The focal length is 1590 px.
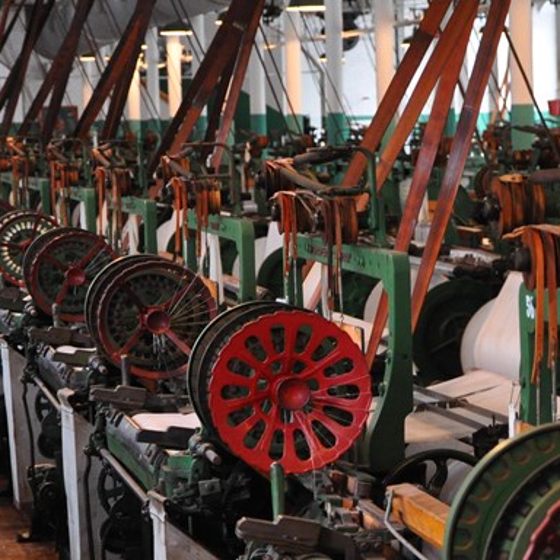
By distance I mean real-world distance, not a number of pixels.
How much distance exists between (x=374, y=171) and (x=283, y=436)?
1169 millimetres

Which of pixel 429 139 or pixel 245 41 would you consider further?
pixel 245 41

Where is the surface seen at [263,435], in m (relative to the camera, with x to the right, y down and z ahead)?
(-0.04, 0.41, 4.20)

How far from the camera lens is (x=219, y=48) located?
8592mm

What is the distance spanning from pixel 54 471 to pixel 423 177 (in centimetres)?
218

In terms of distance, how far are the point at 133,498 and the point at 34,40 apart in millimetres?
9458

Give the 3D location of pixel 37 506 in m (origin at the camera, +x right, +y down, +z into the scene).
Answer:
(-1.12, 1.05, 7.28)

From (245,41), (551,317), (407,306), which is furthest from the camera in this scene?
(245,41)

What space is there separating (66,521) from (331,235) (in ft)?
8.92

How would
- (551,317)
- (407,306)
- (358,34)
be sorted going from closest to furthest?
(551,317) → (407,306) → (358,34)

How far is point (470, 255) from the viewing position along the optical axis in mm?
7656

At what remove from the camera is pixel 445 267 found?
24.9 ft

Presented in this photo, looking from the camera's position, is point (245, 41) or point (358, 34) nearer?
point (245, 41)

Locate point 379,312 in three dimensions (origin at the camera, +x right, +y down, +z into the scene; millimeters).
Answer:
(340, 112, 5401)

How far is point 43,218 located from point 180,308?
343 cm

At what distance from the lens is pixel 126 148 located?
1217 centimetres

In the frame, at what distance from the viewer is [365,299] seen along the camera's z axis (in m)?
7.83

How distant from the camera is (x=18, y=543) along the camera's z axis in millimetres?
7615

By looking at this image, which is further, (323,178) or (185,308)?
(323,178)

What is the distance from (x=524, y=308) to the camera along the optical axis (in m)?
4.24

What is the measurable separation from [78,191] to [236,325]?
19.0ft

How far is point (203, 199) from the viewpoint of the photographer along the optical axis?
6702mm

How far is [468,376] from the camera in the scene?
623 centimetres
